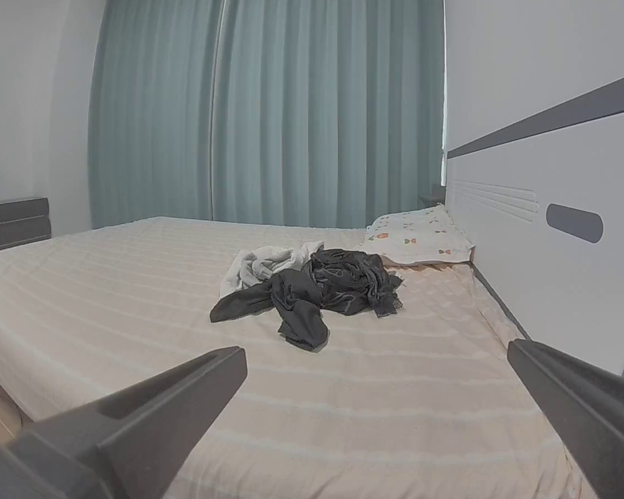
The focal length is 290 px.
When the point at 295,2 and the point at 159,137 are compared by camera distance, the farther is the point at 159,137.
The depth of the point at 431,16 is 1.4 m.
The point at 388,225 appears at a camera distance of 1.3 m.
